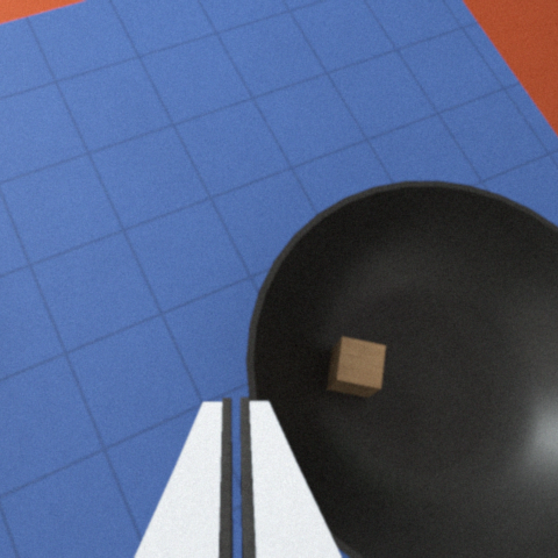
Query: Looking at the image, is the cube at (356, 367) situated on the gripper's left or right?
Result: Right.
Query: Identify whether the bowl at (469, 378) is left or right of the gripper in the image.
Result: Right.
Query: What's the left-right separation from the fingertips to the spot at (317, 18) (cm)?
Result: 5.1 centimetres right.
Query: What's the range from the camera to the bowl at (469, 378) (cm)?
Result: 32.7 centimetres.
